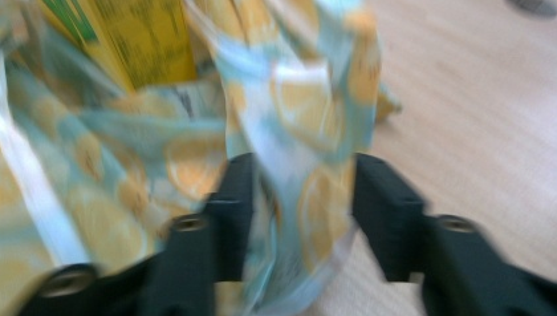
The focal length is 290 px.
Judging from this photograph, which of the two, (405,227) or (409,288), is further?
(409,288)

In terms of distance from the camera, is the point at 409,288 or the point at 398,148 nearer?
the point at 409,288

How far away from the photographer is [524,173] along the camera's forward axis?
16.7 centimetres

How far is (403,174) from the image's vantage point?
0.16 m

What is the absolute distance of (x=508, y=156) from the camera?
17.3 centimetres

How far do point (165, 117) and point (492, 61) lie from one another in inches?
9.53

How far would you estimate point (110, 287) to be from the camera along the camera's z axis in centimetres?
5.5

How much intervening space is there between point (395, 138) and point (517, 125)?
88 millimetres

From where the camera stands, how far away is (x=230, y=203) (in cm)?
7.0

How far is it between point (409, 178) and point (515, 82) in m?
0.13

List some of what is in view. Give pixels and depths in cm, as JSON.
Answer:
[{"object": "box", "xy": [145, 39], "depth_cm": 13.3}, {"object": "table", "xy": [478, 98], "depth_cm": 19.8}]

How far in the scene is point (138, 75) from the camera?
141 mm

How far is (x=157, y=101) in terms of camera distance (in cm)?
13.6

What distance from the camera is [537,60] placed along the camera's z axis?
226 millimetres

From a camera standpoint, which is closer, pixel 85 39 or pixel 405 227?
pixel 405 227

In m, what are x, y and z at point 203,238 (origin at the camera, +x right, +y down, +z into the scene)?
(-0.016, 0.017, 0.060)

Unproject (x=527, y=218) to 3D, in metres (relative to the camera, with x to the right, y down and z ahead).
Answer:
(0.132, 0.032, 0.152)

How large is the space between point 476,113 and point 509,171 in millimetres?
45
